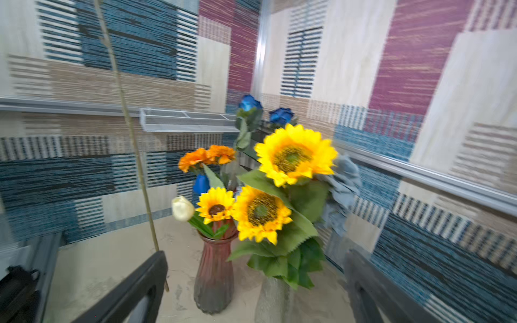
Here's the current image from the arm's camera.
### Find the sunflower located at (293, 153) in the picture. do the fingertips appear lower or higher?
In the picture, the fingertips appear lower than the sunflower located at (293, 153).

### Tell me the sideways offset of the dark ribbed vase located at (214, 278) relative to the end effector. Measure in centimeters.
Should be 9.8 centimetres left.

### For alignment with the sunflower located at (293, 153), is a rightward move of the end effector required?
yes

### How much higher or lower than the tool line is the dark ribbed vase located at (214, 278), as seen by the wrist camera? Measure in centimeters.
I'd say 33.2 centimetres down.

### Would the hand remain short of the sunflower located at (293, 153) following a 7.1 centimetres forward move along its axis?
yes

